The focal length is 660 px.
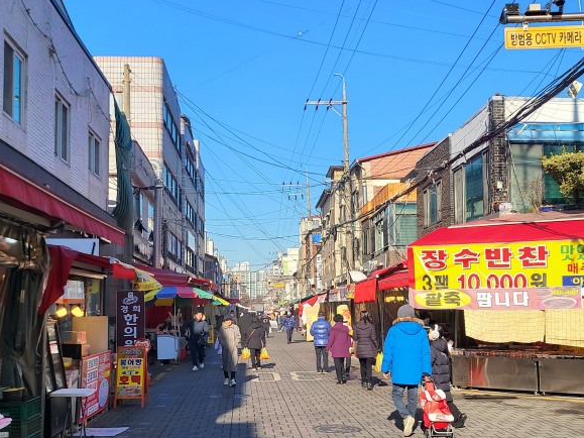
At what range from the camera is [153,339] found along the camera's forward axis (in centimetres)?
2280

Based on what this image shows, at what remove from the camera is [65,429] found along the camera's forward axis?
368 inches

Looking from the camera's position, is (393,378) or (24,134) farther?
(24,134)

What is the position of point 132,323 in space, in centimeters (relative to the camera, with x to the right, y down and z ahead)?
(-324, 212, 1339)

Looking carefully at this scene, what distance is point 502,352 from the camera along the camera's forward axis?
43.9 ft

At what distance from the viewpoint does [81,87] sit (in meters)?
18.8

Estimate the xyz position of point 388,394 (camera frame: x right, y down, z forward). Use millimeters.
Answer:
(2116, 3824, 14251)

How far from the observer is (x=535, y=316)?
12869 millimetres

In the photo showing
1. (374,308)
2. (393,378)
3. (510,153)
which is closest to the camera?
(393,378)

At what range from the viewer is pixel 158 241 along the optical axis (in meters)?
35.0

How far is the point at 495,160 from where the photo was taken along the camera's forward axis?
66.8 feet

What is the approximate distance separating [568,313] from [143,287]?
946 centimetres

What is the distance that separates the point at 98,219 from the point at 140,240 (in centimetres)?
2182

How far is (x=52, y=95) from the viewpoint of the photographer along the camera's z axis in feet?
51.9

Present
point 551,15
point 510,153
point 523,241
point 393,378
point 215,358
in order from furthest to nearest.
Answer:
point 215,358 > point 510,153 > point 523,241 > point 393,378 > point 551,15

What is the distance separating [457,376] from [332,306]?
27.7 meters

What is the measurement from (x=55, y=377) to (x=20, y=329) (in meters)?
1.45

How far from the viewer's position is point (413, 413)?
9.55 metres

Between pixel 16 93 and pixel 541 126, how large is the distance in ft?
49.3

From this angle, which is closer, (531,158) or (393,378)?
(393,378)

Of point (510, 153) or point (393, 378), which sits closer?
point (393, 378)

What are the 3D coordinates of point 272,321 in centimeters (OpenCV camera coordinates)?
(-203, 1086, 6954)

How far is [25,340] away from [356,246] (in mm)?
35187
